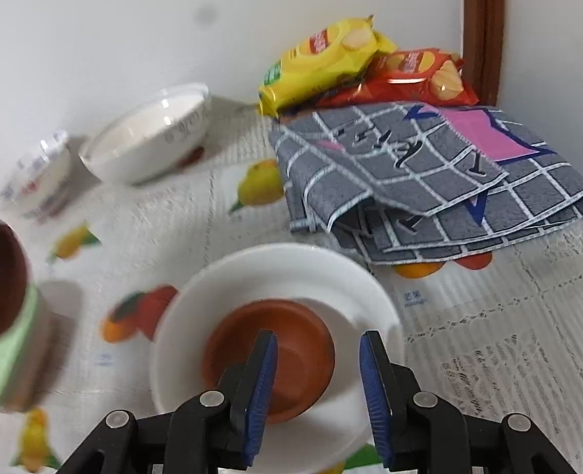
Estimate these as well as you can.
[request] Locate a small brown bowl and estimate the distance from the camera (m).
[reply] (297, 335), 0.16 m
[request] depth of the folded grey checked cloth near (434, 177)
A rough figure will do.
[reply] Approximately 0.24 m.
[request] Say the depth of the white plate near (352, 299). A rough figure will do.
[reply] Approximately 0.16 m.
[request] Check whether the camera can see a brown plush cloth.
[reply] No.
